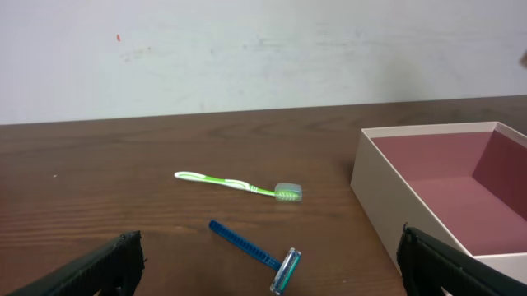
- My fingers vs the green toothbrush at (288, 191): how far apart, left to right?
- right: 0.031 m
- If the gripper moves 0.046 m in the direction it points, is it still short of the blue razor at (284, 267), or not?
- yes
- Quick one: lateral offset from the jaws to the blue razor at (284, 267)?
- right: 0.019 m
- What's the remaining forward stroke to the green toothbrush at (288, 191)?
- 0.223 m
